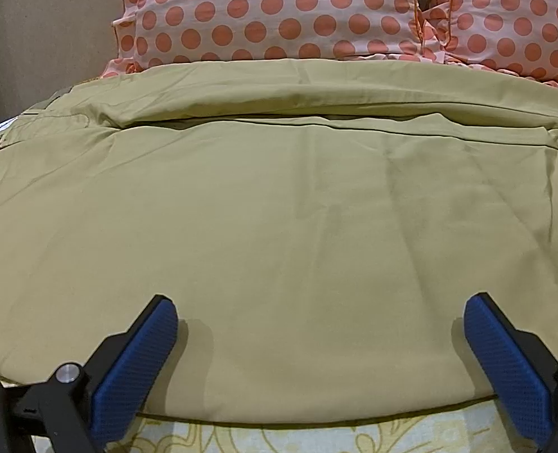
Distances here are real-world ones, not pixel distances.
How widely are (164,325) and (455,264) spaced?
0.114 m

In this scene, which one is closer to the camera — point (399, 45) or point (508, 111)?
point (508, 111)

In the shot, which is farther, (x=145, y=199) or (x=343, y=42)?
(x=343, y=42)

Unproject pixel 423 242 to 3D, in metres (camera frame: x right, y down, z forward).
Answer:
(0.061, 0.007, 0.137)

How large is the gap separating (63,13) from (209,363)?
0.746 meters

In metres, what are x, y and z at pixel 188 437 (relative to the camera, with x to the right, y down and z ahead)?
(-0.029, 0.063, 0.087)

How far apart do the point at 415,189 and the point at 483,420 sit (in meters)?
0.118

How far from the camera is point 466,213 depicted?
147mm

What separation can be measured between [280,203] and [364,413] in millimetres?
107

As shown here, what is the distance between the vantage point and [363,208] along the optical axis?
157mm

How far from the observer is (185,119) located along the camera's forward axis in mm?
263

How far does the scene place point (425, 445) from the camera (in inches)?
3.03

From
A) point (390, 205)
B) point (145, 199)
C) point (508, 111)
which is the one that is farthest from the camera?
point (508, 111)

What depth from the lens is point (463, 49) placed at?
0.390 meters

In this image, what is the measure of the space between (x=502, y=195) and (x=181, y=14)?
0.436 metres

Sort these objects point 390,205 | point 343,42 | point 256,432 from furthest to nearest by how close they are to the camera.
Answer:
point 343,42
point 390,205
point 256,432

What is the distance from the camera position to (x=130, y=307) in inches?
4.98

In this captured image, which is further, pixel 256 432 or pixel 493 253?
pixel 493 253

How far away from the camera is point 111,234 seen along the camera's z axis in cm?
16.3

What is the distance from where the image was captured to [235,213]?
166mm

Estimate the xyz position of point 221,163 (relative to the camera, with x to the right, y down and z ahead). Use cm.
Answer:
(-3.5, -3.7, 20.5)

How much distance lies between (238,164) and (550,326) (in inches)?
7.11

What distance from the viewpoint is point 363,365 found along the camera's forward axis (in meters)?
0.101
